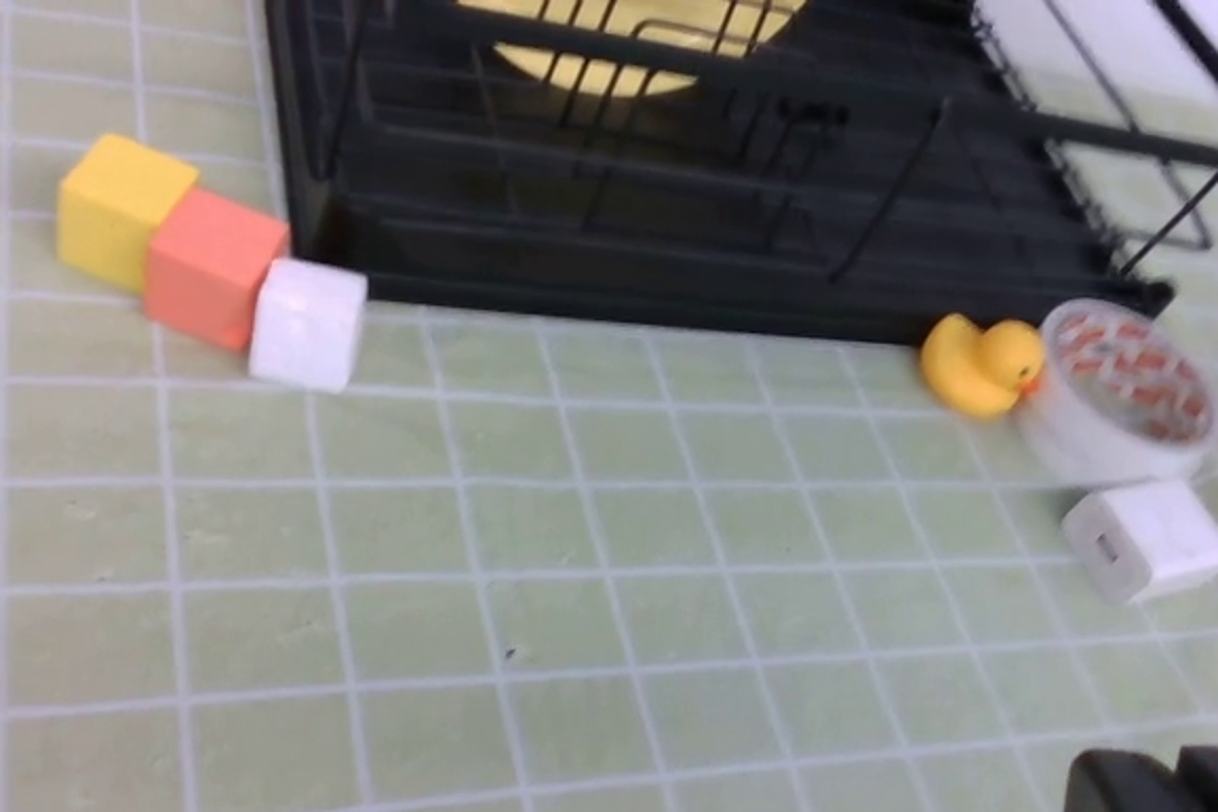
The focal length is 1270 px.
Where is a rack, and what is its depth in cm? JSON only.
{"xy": [854, 180], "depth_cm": 64.1}
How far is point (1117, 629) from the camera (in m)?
0.53
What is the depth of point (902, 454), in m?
0.55
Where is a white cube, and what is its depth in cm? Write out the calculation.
Pixel: (310, 304)
Endpoints: (296, 384), (320, 266)
Size in pixels = √((320 - 296)² + (384 - 266)²) = 120 px
True size ≈ 4.2 cm
Depth = focal length × true size / size in pixels = 1270 × 4.2 / 120 = 44.5 cm
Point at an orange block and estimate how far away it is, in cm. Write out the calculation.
Pixel: (213, 252)
Endpoints: (184, 330), (236, 204)
Size in pixels = √((236 - 184)² + (330 - 204)²) = 136 px
True size ≈ 4.7 cm
Depth = focal length × true size / size in pixels = 1270 × 4.7 / 136 = 43.9 cm
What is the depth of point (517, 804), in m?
0.39
